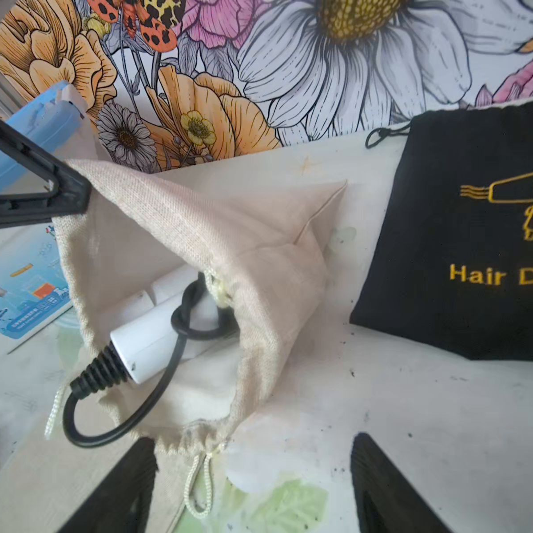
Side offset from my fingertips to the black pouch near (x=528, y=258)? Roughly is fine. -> right by 19 centimetres
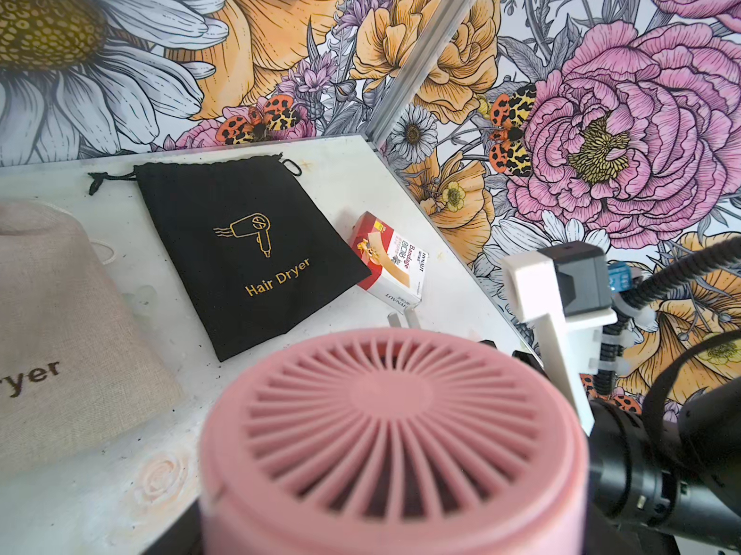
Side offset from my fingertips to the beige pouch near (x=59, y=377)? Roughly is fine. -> left by 23 centimetres
